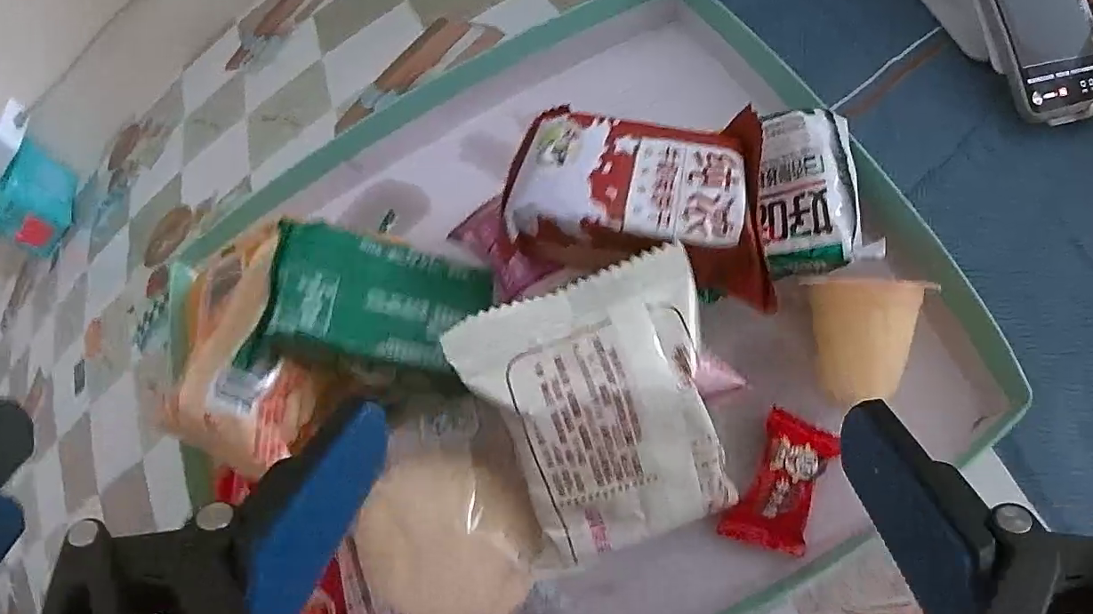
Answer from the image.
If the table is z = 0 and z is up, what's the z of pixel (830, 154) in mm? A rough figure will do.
45 mm.
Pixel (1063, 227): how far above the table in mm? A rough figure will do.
0 mm.
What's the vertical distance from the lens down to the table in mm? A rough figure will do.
188 mm.
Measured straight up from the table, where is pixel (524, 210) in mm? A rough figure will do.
63 mm.
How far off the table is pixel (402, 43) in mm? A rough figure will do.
0 mm.
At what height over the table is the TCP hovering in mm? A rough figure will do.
57 mm.
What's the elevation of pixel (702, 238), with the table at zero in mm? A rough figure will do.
56 mm.
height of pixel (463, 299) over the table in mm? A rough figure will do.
39 mm.
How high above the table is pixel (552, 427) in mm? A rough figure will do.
49 mm.
